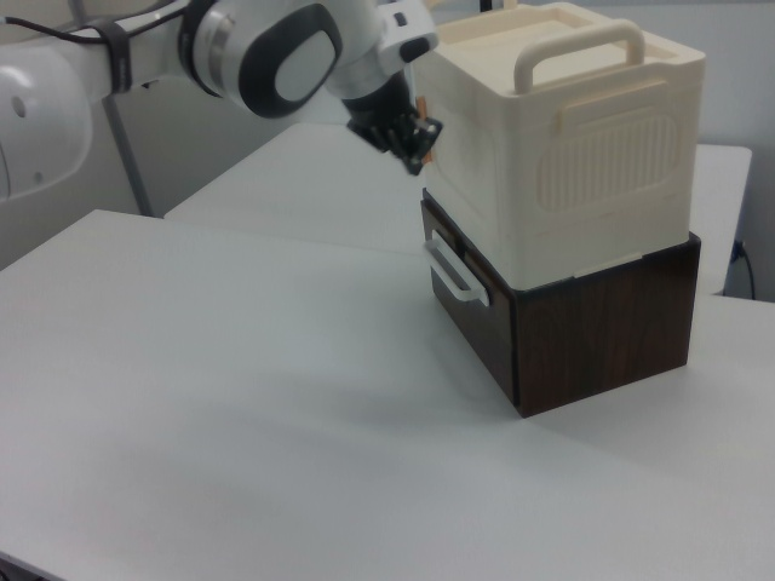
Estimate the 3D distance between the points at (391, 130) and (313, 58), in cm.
19.2
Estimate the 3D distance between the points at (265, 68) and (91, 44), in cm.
15.1
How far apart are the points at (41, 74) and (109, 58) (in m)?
0.140
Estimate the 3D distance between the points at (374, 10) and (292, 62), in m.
0.128
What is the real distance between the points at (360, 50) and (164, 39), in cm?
18.7
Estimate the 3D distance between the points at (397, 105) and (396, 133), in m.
0.047
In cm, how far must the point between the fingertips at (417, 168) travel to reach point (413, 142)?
5.3
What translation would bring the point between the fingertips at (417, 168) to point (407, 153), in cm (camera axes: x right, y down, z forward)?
-1.4, -1.1, -5.1
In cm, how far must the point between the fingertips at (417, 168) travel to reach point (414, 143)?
5.5
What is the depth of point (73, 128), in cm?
54.3
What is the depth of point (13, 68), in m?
0.518
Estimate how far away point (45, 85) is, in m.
0.526
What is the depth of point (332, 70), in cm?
74.1
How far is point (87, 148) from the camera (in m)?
0.569
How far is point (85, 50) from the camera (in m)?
0.629
